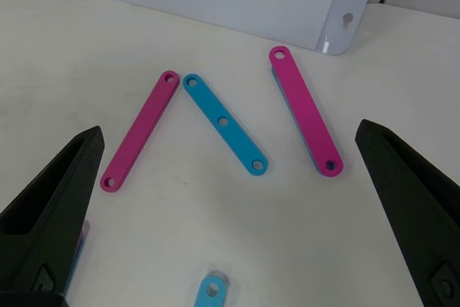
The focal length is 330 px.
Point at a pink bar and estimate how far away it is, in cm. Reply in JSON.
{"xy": [127, 153], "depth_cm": 29.6}
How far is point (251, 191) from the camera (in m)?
0.278
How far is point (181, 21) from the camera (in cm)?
34.4
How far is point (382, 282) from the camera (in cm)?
24.5
